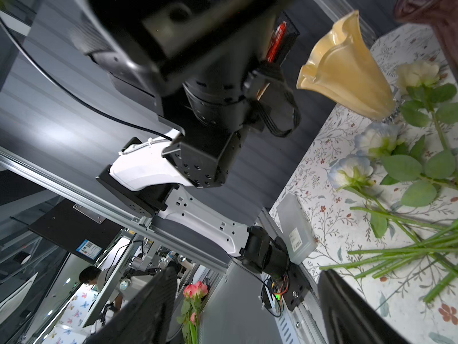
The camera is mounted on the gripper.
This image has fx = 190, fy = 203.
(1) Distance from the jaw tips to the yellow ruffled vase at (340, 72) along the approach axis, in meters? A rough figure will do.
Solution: 0.33
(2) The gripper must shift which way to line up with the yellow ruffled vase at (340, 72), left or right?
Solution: right
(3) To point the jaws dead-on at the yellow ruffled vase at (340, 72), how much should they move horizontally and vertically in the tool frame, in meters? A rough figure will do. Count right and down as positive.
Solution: 0.16, -0.08
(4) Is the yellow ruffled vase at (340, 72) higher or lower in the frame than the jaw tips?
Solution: higher
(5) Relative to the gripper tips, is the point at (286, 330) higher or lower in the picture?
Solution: lower
